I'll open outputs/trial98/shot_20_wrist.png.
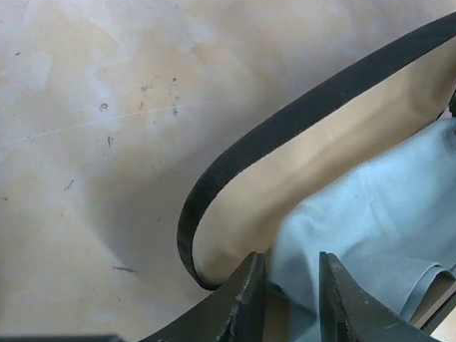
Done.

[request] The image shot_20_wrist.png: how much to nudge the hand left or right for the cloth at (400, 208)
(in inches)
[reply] 2 right
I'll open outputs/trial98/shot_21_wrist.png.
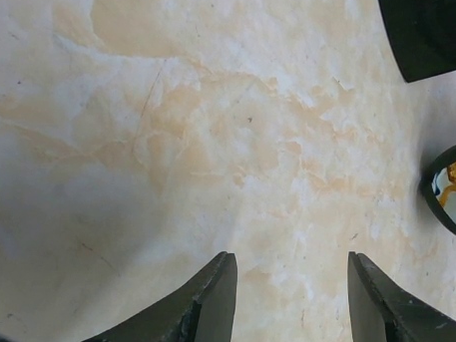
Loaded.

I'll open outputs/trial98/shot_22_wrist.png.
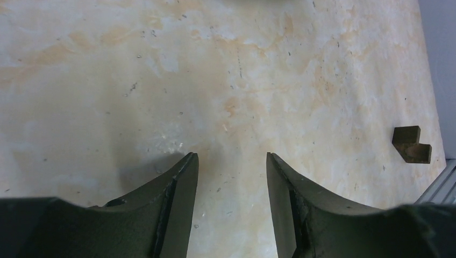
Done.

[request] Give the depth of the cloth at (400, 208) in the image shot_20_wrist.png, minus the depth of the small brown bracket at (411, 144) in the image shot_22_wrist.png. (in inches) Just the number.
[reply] -6
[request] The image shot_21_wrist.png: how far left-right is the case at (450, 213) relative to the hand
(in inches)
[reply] 5 right
